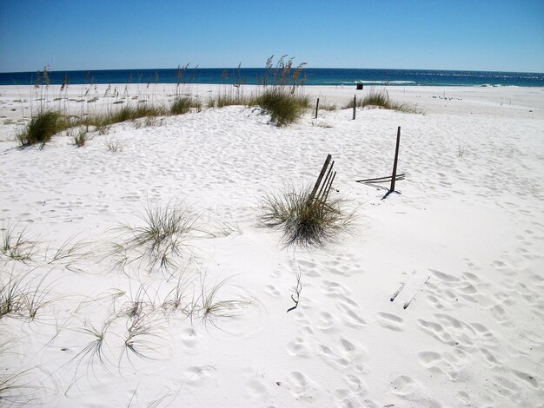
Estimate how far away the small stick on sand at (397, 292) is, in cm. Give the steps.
Edge pixels: (404, 283), (390, 301)
Physical size: about 19.2 cm
Size in pixels = sqrt((404 - 390)^2 + (301 - 283)^2) = 23 px
Focal length: about 310 px
Depth = focal length * physical size / size in pixels = 310 * 19.2 / 23 = 258.8 cm
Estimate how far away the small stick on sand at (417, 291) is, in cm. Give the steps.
Edge pixels: (430, 276), (403, 309)
Physical size: about 34.9 cm
Size in pixels = sqrt((430 - 403)^2 + (309 - 276)^2) = 43 px
Depth = focal length * physical size / size in pixels = 310 * 34.9 / 43 = 251.6 cm
